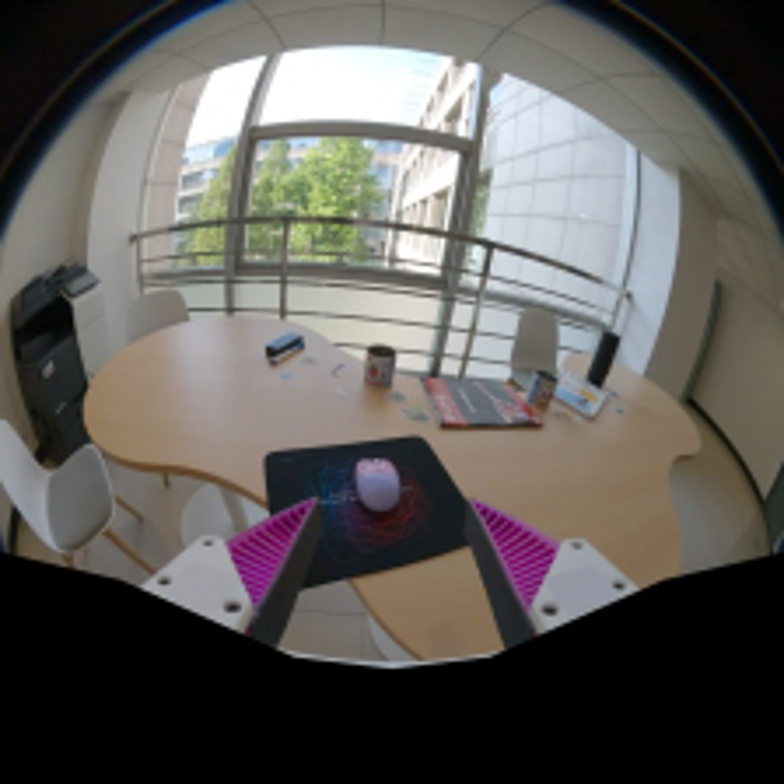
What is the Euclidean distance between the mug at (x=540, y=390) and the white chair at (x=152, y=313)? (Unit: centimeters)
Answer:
The distance is about 163.7 centimetres.
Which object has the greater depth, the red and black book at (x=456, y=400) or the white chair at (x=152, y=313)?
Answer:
Farther: the white chair
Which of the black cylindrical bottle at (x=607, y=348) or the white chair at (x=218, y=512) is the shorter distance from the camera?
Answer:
Going with the black cylindrical bottle.
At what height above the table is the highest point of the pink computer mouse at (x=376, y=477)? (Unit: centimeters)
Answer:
Its top is 5.2 centimetres up.
